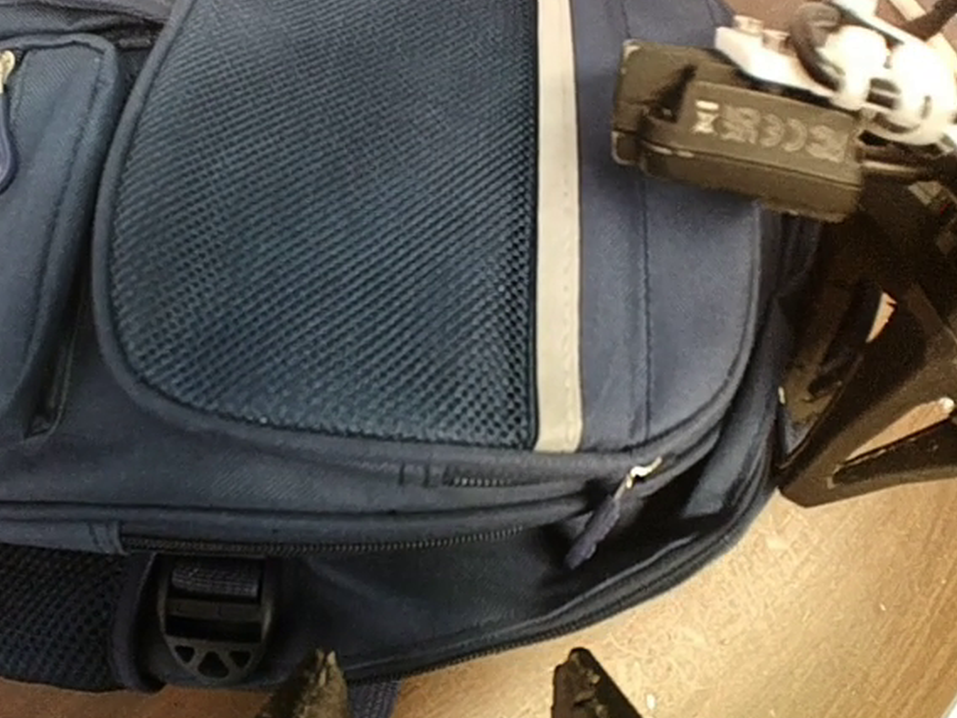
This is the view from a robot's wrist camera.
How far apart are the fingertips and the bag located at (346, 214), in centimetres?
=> Looks like 9.0 cm.
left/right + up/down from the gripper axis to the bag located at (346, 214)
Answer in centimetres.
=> Go 2.1 cm left and 7.2 cm up.
